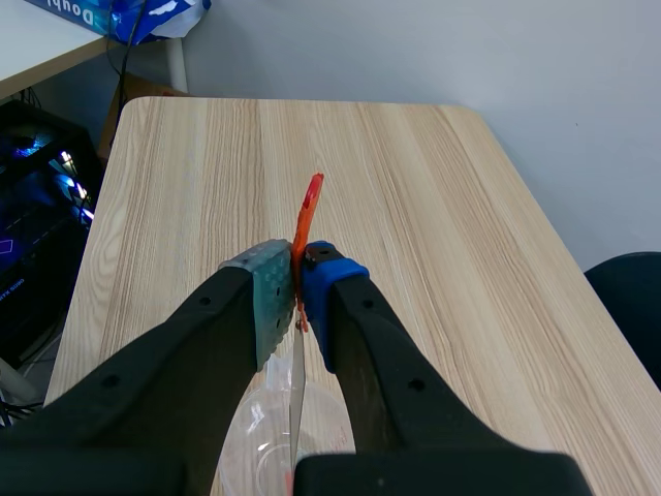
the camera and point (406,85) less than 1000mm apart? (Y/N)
Y.
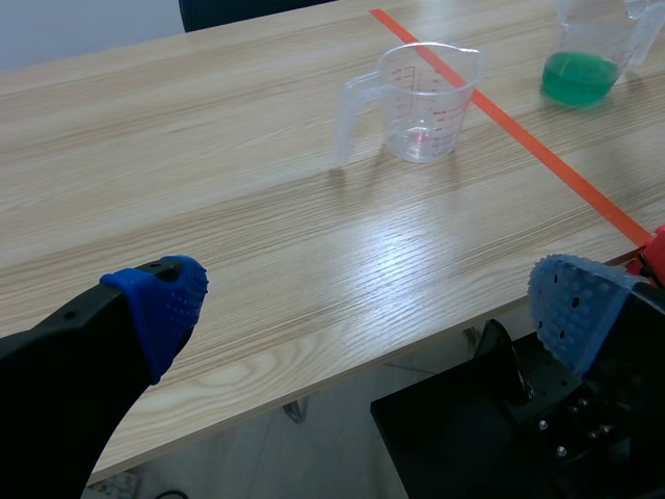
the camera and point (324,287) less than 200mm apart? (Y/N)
N.
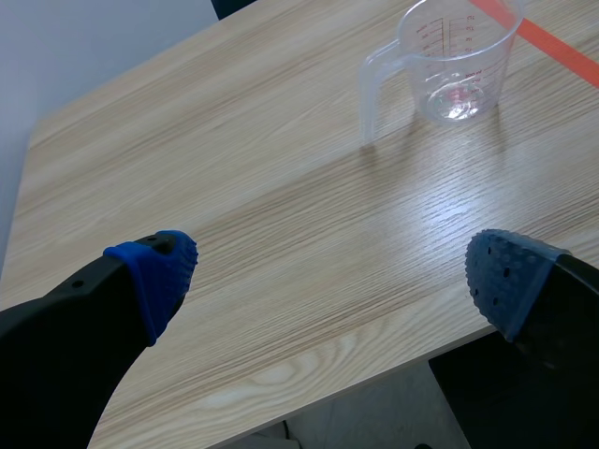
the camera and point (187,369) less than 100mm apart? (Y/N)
N.
